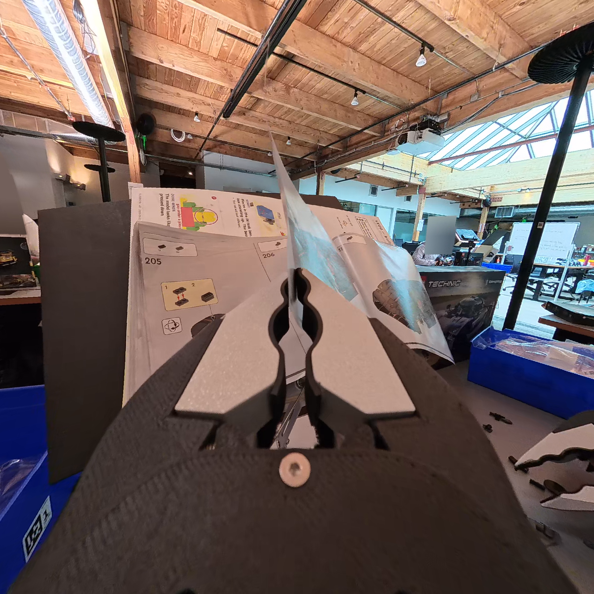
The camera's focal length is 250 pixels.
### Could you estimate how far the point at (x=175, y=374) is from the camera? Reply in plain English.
The point at (x=175, y=374) appears at a camera distance of 0.073 meters.

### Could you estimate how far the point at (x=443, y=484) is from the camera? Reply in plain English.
The point at (x=443, y=484) appears at a camera distance of 0.047 meters.

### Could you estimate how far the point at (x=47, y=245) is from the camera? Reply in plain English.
The point at (x=47, y=245) appears at a camera distance of 0.267 meters.

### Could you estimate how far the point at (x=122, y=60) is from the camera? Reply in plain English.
The point at (x=122, y=60) appears at a camera distance of 3.151 meters.

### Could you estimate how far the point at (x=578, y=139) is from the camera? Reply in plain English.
The point at (x=578, y=139) appears at a camera distance of 4.832 meters.

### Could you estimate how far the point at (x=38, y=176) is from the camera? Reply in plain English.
The point at (x=38, y=176) appears at a camera distance of 4.845 meters.

